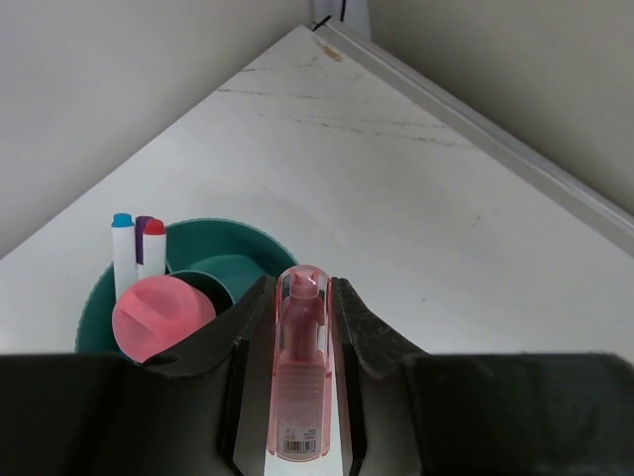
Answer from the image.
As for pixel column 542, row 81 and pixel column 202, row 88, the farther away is pixel column 202, row 88.
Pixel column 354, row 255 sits 34.7 centimetres from the camera.
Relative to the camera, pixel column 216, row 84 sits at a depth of 43.1 centimetres.
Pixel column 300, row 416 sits 15.2 centimetres from the camera.
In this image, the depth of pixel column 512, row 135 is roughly 44.2 centimetres.
